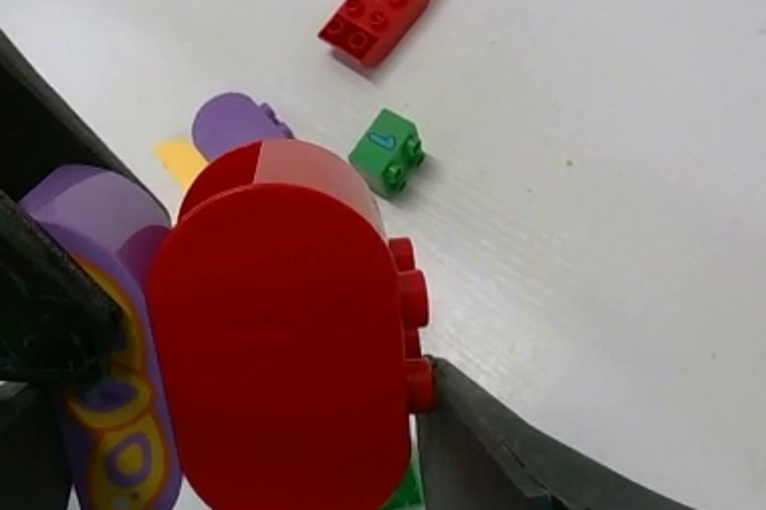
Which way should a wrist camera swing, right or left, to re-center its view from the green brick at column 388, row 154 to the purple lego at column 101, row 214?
left
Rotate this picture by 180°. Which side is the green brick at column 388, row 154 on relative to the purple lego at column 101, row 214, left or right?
left
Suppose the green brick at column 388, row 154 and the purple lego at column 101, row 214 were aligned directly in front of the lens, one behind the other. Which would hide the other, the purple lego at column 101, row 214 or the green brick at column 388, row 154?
the purple lego
